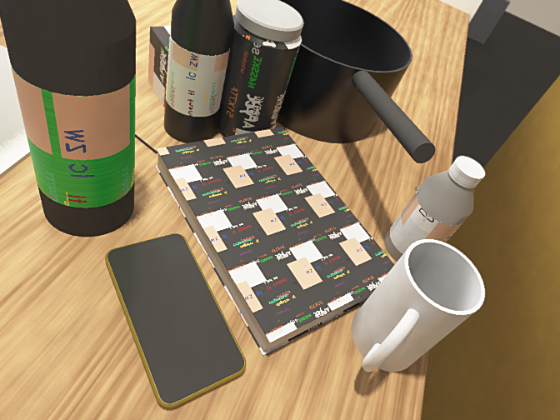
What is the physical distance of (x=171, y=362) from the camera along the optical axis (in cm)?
32.4

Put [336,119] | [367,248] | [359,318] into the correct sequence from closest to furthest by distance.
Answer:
[359,318] → [367,248] → [336,119]

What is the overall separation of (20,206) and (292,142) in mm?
283

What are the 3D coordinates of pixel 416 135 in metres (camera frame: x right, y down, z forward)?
(0.124, -0.068, 0.374)

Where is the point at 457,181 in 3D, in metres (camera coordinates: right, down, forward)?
(0.166, -0.027, 0.383)

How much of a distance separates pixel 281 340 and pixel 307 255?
0.276 feet

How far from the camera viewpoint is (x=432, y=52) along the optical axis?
34.86 inches

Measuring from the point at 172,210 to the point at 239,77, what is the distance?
0.159 m

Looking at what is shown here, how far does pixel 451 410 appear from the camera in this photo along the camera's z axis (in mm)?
928

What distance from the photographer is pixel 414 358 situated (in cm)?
35.4

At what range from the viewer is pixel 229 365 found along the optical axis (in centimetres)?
33.3

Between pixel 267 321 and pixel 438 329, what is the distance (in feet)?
0.443

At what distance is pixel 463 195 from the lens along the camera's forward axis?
0.388 metres

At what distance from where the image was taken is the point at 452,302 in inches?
13.76

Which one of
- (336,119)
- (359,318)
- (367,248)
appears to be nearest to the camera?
(359,318)

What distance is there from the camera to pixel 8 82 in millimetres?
483

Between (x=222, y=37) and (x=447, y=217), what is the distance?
27.9 cm

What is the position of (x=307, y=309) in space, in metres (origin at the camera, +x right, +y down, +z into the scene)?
(0.024, 0.086, 0.362)

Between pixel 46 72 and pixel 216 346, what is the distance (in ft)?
0.739

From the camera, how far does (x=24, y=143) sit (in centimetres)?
43.2

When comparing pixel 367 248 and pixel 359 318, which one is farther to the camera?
pixel 367 248

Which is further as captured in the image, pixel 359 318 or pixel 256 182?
pixel 256 182

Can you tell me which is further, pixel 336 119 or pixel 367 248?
pixel 336 119
